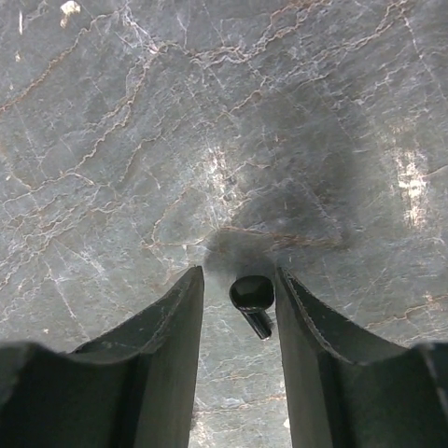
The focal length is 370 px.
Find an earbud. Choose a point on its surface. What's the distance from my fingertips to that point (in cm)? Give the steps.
Where the fingertips would meet: pixel (240, 275), depth ≈ 14.9 cm
Earbud: pixel (254, 300), depth ≈ 15.0 cm
Forward = object depth − fingertip depth = 15.0 − 14.9 = 0.1 cm
Right of the fingertips ≈ 0.6 cm
Down from the fingertips ≈ 1.0 cm
Straight-line distance = √(forward² + right² + down²) = √(0.1² + 0.6² + 1.0²) = 1.2 cm
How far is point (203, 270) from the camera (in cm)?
16.0
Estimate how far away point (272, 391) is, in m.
0.173
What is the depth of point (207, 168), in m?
0.145
